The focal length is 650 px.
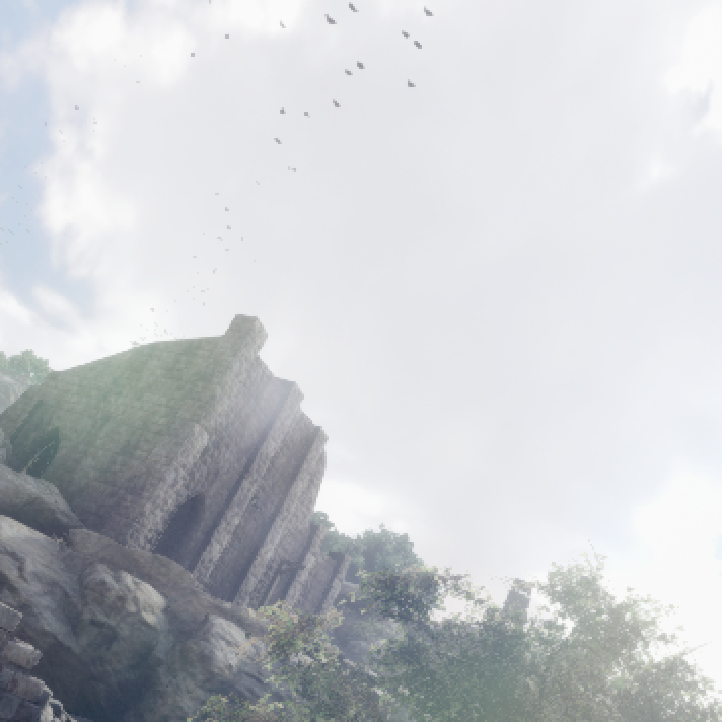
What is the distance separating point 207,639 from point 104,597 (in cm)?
345

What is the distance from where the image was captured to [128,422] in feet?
99.0

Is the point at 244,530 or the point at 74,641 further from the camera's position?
the point at 244,530

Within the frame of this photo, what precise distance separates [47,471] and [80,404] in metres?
3.69

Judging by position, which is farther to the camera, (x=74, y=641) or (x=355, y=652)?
(x=355, y=652)

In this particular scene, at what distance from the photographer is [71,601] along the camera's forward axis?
19677 mm

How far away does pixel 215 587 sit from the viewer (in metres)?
31.8

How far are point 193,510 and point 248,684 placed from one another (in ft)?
41.0

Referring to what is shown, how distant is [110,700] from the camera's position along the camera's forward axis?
61.4 feet

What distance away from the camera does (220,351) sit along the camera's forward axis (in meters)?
30.9

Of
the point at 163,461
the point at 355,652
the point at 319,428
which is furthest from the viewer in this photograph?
the point at 355,652

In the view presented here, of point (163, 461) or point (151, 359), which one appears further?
point (151, 359)

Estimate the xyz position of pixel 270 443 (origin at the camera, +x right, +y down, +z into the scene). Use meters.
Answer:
(-4.71, 4.51, 33.75)

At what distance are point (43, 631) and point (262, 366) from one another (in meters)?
17.0

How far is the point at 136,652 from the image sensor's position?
19.3m

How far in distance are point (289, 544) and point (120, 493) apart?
12.8 metres

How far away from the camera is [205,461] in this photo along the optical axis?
3002 cm

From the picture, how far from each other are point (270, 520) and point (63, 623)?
659 inches

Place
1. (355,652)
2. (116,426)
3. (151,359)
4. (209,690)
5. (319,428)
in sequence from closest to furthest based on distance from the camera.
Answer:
(209,690) → (116,426) → (151,359) → (319,428) → (355,652)

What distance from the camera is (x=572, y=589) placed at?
8688 mm

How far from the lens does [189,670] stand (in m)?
18.9

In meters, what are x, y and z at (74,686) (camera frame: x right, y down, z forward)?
(-8.53, 9.76, 18.61)

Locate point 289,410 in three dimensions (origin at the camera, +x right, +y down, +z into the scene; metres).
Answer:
(-3.86, 2.90, 34.84)
